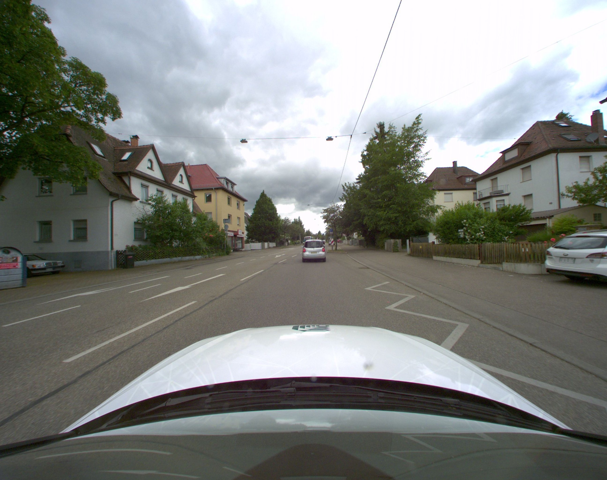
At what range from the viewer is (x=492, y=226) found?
417 inches

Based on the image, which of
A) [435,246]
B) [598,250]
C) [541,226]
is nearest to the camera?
[598,250]

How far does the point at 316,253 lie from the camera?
15.2 meters

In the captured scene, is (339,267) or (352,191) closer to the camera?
(339,267)

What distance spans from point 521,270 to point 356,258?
1045cm

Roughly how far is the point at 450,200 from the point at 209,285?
36.1 metres

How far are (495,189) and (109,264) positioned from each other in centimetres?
3858

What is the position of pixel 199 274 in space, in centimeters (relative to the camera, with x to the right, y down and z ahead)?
(-566, 185, 1191)

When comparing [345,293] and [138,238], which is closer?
[345,293]

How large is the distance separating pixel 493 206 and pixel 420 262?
20.6 metres

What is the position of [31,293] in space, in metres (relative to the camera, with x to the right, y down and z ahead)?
(-10.15, 1.99, 8.32)

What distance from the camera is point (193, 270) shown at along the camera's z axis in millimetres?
14121

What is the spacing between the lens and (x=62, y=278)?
12088mm

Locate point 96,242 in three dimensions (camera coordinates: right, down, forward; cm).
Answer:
(-1431, 25, 1541)

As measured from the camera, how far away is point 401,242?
2125 centimetres

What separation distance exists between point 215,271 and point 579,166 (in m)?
31.7

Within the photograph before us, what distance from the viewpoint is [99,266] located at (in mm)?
15295

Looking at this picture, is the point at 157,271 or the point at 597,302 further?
the point at 157,271

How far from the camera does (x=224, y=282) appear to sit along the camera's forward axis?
29.3ft

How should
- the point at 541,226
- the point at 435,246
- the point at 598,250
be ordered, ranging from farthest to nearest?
the point at 541,226, the point at 435,246, the point at 598,250

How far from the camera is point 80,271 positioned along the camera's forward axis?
50.6ft

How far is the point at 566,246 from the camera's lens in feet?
20.8

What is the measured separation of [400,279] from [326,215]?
19.2m
